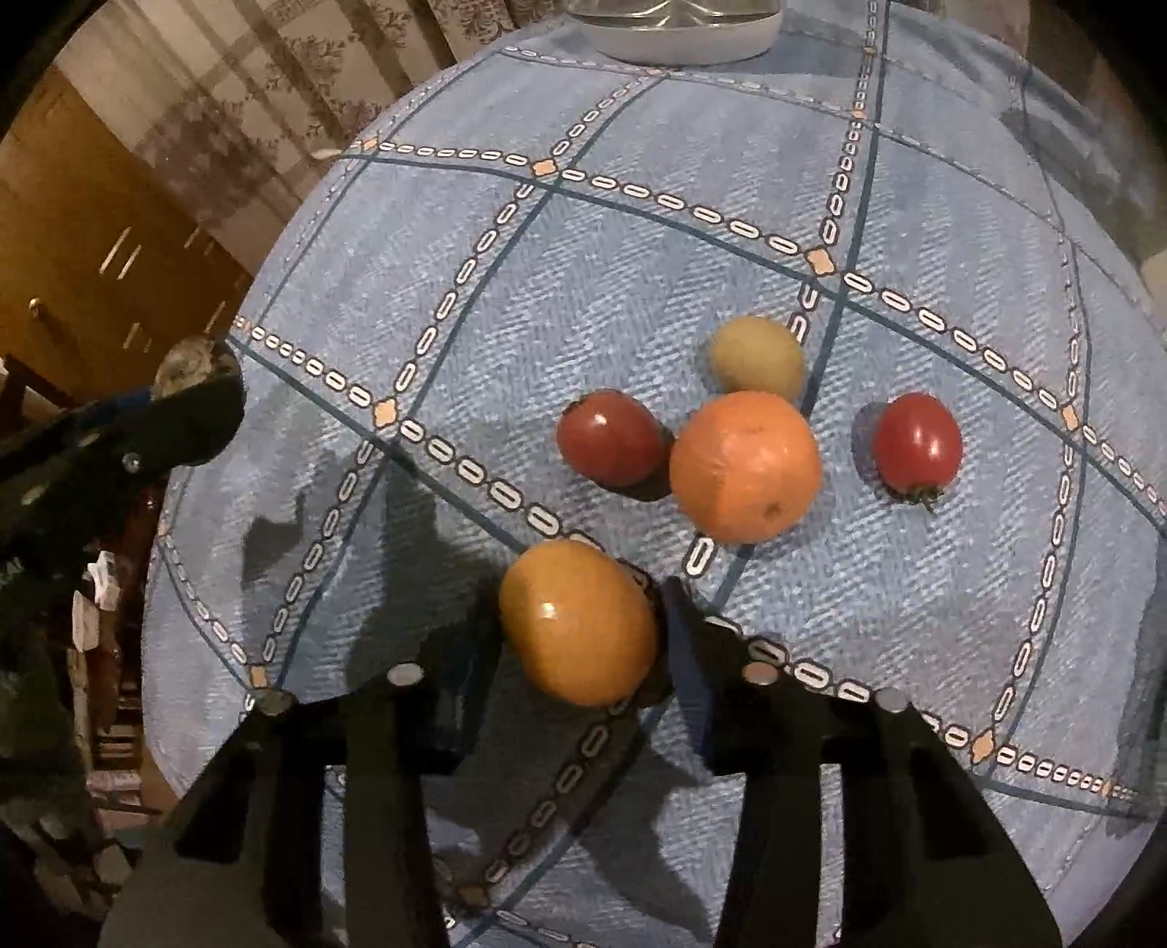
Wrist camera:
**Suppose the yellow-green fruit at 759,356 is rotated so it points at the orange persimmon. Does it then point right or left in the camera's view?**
Left.

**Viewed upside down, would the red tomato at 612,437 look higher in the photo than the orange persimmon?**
No.

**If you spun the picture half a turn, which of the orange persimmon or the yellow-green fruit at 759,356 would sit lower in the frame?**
The yellow-green fruit.

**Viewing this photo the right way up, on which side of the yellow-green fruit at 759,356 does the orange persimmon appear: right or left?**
Left.

